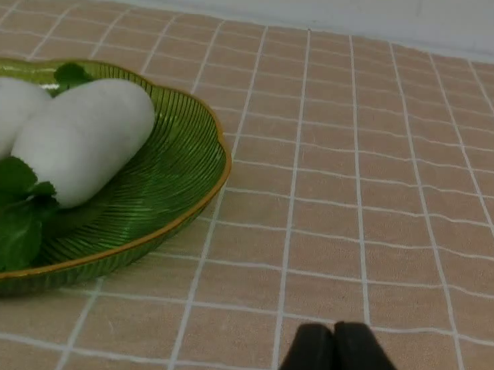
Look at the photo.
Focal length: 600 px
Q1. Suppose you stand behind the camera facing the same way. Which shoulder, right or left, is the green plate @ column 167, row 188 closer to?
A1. left

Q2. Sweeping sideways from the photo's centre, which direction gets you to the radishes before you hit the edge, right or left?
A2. left

